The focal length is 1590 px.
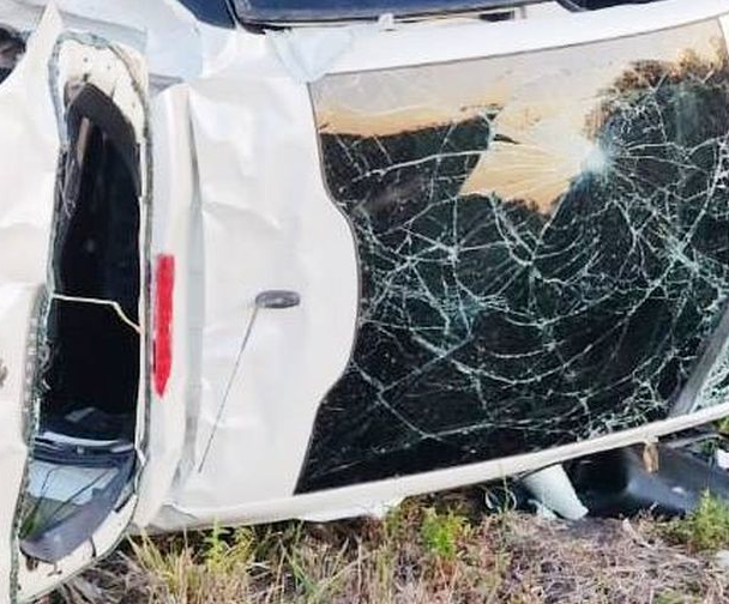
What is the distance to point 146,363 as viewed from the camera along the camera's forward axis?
299cm

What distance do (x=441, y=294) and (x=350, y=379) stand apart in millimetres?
255

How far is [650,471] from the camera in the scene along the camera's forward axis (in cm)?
393

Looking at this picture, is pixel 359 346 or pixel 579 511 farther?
pixel 579 511

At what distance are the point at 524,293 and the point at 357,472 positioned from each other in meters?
0.51

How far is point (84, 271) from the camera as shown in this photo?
3.42 metres

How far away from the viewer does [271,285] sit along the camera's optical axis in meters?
3.05

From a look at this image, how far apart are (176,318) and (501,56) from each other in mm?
843

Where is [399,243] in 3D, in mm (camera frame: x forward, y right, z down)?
(3147, 70, -116)

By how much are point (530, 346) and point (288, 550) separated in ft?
2.39

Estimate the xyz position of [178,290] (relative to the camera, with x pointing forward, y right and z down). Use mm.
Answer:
(3001, -353, -22)

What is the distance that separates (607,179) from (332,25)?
0.66 m

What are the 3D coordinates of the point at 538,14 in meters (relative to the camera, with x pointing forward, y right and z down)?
(3.33, 0.37, -0.60)

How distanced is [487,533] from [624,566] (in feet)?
1.04

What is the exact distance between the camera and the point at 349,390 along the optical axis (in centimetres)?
318

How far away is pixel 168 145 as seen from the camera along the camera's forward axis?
294cm

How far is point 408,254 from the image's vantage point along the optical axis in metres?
3.16

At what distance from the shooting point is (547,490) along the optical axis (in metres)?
3.82

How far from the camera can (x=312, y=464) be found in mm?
3219

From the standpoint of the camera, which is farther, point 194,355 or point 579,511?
point 579,511
